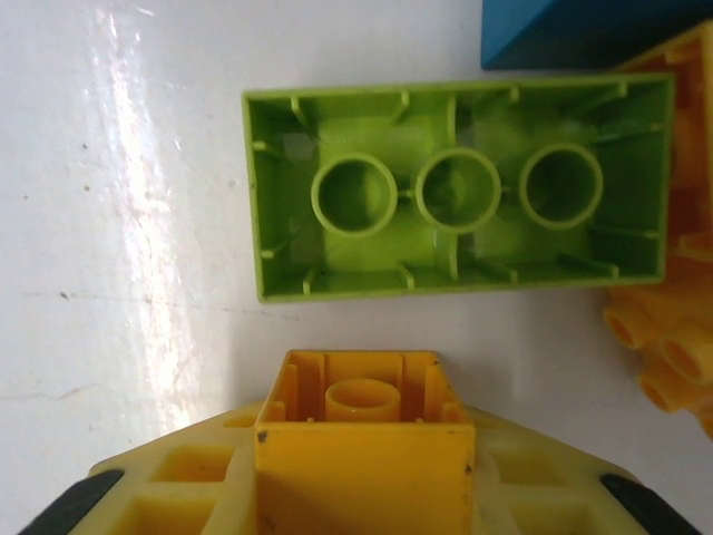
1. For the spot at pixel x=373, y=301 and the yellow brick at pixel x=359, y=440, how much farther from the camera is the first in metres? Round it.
0.03
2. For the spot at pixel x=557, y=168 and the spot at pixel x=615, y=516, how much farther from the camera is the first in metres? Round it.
0.02
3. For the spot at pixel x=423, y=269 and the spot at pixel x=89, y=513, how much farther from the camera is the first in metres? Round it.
0.03
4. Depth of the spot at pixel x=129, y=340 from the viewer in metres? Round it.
0.09
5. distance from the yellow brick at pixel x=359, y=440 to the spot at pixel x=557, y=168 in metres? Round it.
0.06
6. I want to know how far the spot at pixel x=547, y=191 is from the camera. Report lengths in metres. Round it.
0.08
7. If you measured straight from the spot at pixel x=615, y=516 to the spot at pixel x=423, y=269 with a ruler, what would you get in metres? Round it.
0.05
